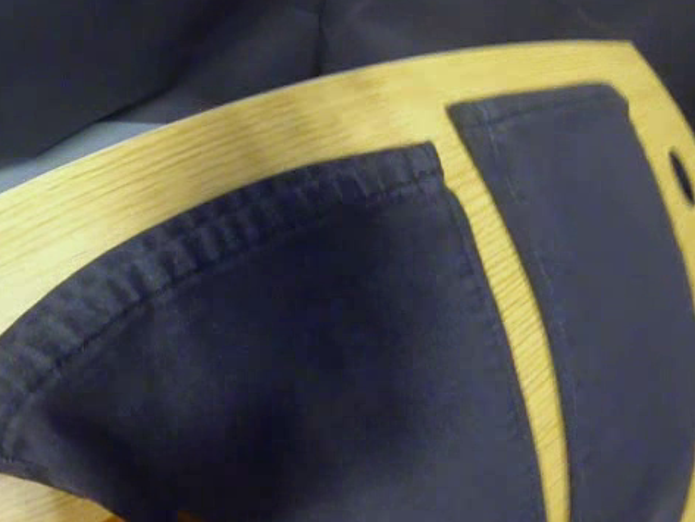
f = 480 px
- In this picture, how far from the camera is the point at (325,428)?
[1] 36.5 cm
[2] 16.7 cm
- 2
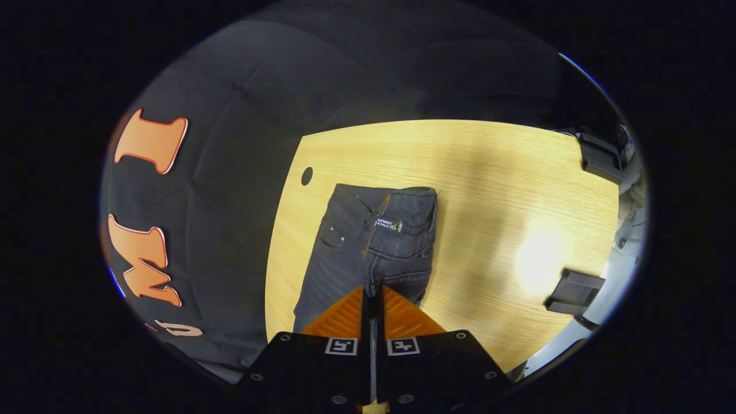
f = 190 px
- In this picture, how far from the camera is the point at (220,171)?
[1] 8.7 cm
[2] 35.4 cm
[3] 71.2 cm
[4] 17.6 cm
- 2
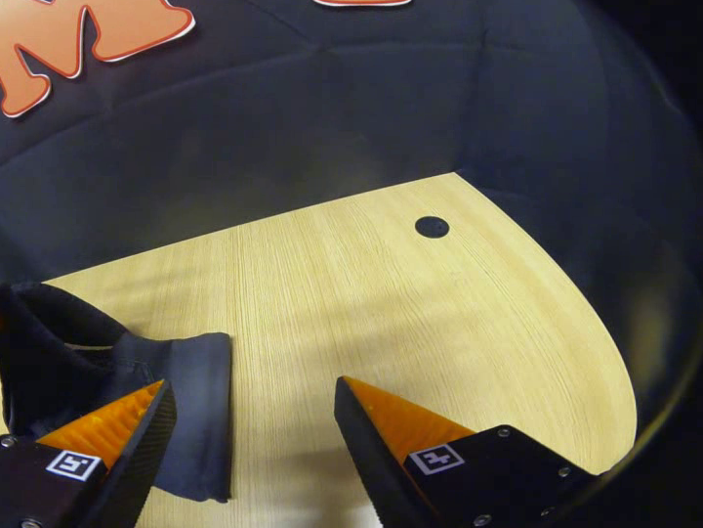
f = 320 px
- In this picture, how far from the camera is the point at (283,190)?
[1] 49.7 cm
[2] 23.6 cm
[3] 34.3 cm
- 1
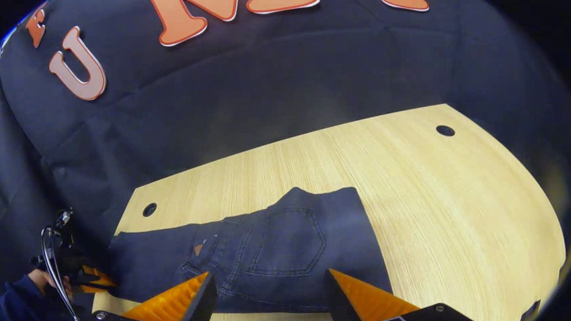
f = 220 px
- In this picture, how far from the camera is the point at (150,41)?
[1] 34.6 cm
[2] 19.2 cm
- 1
